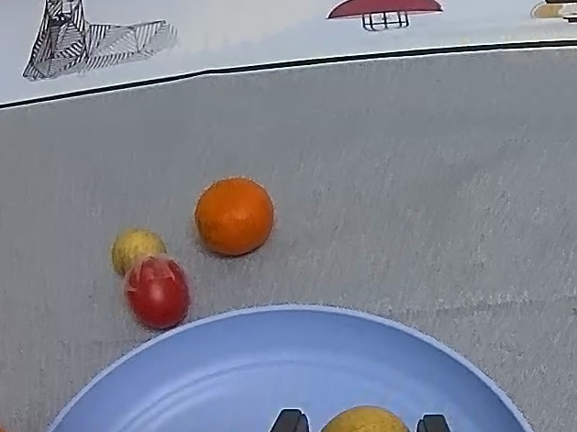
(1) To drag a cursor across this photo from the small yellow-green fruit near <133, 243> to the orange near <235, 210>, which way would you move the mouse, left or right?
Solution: Right.
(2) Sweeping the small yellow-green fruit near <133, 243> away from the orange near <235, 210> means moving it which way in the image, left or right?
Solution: Left.
